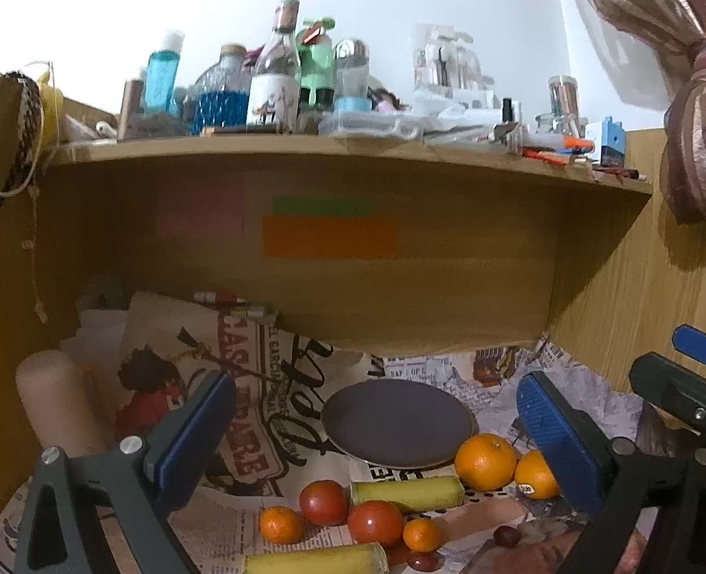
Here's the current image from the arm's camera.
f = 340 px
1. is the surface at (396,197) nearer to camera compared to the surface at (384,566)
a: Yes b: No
b
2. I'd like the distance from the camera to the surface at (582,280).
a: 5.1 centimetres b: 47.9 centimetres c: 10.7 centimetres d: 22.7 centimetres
b
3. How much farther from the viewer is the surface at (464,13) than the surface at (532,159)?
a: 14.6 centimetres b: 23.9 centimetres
a
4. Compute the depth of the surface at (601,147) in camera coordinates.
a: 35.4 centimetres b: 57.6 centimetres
a
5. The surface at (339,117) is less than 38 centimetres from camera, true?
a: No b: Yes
b
